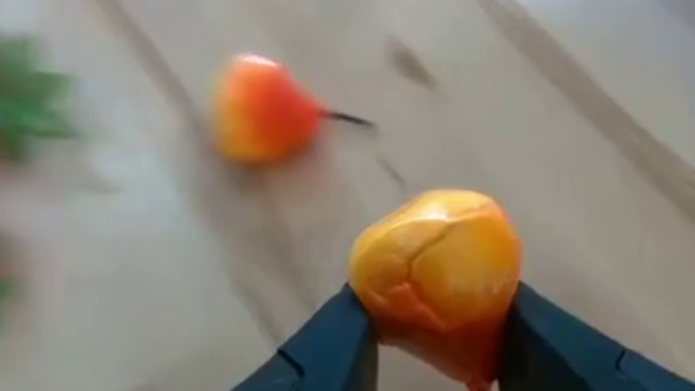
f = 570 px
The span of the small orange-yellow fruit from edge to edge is 28 millimetres.
